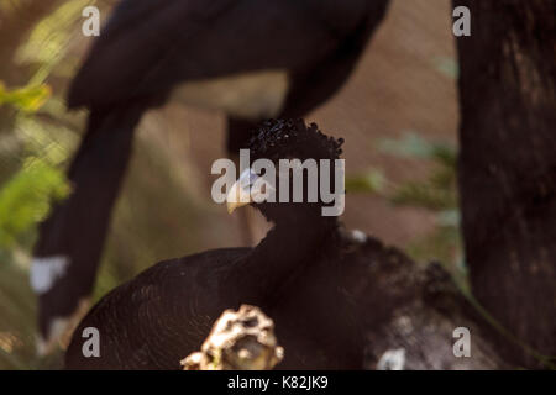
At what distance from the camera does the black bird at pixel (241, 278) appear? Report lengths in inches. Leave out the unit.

45.4

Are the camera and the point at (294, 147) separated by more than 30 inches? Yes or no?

yes

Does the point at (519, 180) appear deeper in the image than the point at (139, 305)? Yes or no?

yes

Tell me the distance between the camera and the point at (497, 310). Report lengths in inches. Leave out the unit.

63.0

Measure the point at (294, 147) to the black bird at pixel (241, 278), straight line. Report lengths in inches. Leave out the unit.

5.6

